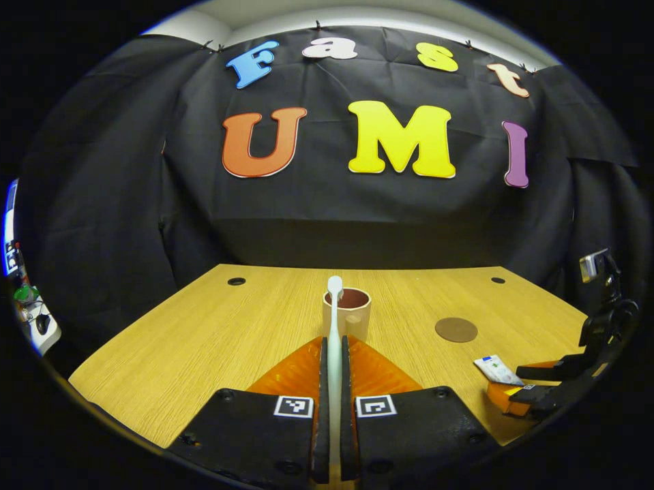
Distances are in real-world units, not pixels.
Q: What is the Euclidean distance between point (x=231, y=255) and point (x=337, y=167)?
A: 0.464 metres
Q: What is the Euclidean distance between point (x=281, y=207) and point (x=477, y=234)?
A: 0.648 metres
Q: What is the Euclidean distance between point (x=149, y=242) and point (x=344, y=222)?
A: 0.637 metres
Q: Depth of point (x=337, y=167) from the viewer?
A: 0.602 metres
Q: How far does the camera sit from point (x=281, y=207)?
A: 0.632 metres
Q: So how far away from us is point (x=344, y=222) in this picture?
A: 0.618 metres
